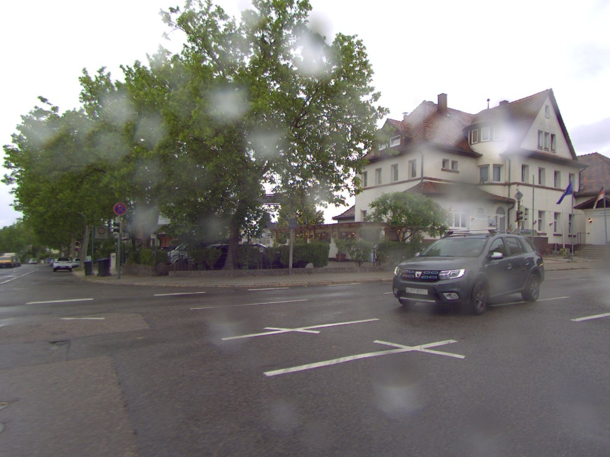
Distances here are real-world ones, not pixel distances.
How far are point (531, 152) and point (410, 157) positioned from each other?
9.99 metres

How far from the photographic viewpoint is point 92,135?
17.9 metres

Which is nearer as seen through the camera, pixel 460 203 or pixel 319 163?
pixel 319 163

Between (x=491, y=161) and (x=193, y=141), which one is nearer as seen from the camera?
(x=193, y=141)

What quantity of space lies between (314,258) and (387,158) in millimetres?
18826

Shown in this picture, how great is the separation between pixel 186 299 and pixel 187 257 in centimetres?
956

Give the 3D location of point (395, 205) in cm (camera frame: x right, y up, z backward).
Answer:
(431, 107, -1855)

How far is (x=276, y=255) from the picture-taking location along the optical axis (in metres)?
19.0

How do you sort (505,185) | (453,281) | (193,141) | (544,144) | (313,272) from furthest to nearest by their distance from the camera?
(544,144)
(505,185)
(313,272)
(193,141)
(453,281)

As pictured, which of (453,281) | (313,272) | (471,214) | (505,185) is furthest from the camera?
(505,185)

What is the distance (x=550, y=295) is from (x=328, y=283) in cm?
663

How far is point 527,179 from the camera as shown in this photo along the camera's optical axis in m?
32.2

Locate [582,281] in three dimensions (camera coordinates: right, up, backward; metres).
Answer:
(7.99, -1.48, -11.31)

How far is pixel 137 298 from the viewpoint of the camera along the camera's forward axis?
974cm

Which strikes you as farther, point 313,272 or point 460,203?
point 460,203

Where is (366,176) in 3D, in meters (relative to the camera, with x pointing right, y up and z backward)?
(5.66, 4.57, -35.82)

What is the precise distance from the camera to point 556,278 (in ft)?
47.3

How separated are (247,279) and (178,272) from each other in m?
4.80

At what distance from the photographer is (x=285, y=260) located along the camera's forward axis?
17130mm

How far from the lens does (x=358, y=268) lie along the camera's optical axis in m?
17.9

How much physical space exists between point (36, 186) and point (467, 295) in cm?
2150

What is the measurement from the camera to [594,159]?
1524 inches

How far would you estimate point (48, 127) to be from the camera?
2042 cm
